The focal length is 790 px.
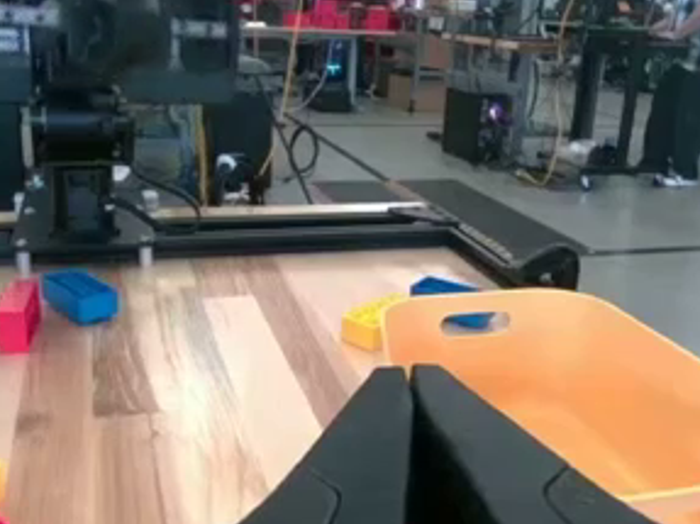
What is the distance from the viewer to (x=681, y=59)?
14.350 ft

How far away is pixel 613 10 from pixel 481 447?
5.05m

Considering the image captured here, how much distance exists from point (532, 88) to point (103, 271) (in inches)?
180.26

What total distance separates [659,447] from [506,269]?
311mm

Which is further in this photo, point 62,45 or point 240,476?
point 62,45

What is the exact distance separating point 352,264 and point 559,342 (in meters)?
0.30

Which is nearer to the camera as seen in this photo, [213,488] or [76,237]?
[213,488]

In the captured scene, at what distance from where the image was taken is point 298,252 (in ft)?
2.61

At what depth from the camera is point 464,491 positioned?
0.07 metres

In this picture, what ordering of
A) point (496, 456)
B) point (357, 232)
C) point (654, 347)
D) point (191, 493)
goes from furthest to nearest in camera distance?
1. point (357, 232)
2. point (654, 347)
3. point (191, 493)
4. point (496, 456)

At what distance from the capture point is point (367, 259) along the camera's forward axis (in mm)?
784

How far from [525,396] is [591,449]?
0.06 m

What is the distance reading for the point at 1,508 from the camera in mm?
382

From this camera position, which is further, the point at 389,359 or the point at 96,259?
the point at 96,259

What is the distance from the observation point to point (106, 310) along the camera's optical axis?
1.958 ft

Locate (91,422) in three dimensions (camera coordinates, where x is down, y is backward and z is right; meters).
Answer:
(0.096, -0.463, -0.154)

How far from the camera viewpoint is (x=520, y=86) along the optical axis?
4.94 m

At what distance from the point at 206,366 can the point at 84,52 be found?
0.23 m

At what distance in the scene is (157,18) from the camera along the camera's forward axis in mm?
506

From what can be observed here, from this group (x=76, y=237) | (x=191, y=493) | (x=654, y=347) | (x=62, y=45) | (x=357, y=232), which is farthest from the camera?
(x=357, y=232)

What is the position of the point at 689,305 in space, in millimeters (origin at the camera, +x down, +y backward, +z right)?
(170, -3066, 1307)

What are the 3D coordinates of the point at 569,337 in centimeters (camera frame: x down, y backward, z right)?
(4.7, -49.4, 13.6)

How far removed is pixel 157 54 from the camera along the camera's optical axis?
1.747ft
